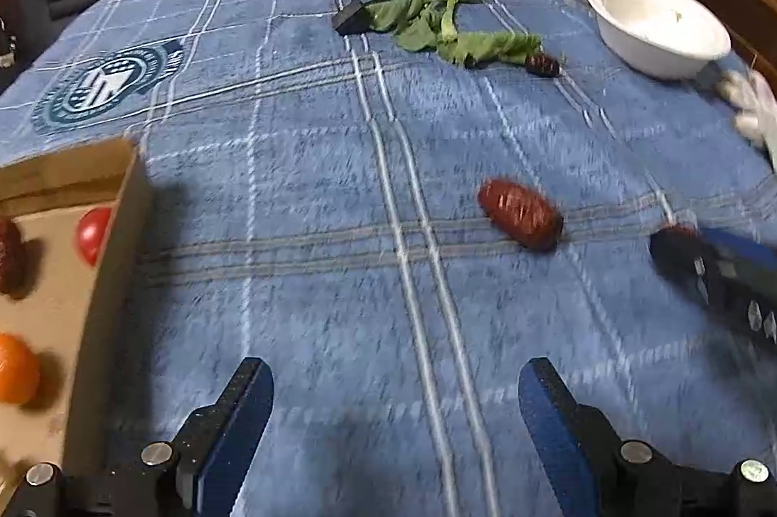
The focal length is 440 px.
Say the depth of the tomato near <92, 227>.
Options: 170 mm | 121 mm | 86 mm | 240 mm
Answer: 170 mm
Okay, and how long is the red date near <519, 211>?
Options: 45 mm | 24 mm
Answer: 45 mm
